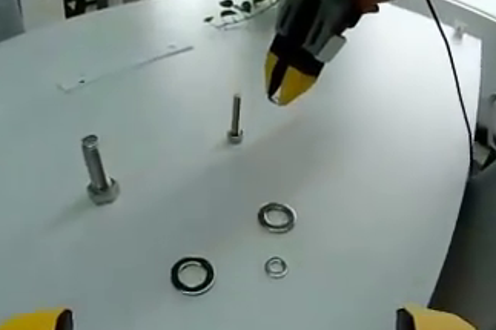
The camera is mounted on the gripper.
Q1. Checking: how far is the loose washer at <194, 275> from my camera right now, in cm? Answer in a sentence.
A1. The distance from the camera to the loose washer at <194, 275> is 24.5 centimetres.

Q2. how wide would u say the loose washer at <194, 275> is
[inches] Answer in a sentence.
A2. The physical width of the loose washer at <194, 275> comes out to 1.3 inches.

